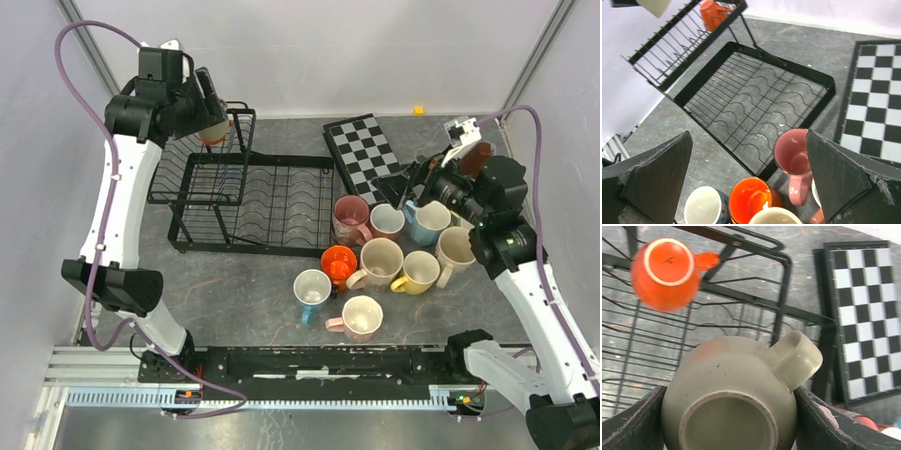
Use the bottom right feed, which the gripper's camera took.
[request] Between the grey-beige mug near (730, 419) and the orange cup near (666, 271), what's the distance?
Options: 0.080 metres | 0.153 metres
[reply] 0.153 metres
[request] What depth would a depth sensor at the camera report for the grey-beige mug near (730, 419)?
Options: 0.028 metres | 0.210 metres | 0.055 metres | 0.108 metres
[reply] 0.108 metres
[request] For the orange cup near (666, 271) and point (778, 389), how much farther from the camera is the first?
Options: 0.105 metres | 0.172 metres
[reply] 0.105 metres
